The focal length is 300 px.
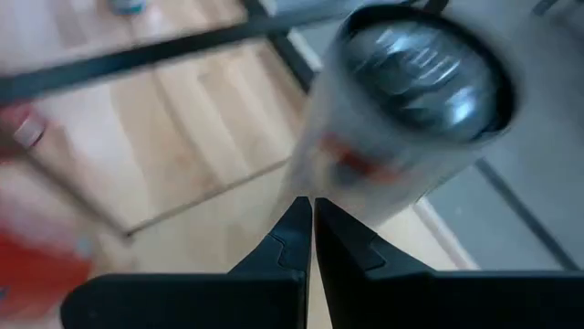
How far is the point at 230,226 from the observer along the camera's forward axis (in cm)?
20.7

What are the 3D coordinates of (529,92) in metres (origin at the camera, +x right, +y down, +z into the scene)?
(1.374, -0.401, 1.689)

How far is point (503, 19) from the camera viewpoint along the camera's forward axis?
1.976 metres

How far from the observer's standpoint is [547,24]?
6.658 ft

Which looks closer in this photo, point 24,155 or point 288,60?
point 24,155

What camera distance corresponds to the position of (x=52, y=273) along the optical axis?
17.3 cm

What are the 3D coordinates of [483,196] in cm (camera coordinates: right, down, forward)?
(86.2, 15.0, 132.0)

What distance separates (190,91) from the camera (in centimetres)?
31.0

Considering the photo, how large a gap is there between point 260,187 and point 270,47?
0.683 feet

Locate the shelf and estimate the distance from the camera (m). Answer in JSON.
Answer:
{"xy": [192, 128], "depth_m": 0.290}

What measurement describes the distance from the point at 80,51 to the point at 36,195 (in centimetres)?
16.3

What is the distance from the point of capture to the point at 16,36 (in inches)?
12.14

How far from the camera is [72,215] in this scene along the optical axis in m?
0.236

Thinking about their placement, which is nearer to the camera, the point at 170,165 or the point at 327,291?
the point at 327,291

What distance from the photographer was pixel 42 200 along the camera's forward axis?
23.7cm

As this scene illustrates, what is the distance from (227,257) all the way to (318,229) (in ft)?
0.404

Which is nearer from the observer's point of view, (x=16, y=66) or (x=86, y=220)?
(x=86, y=220)

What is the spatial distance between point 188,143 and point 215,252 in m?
0.125

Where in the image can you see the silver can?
(410, 100)
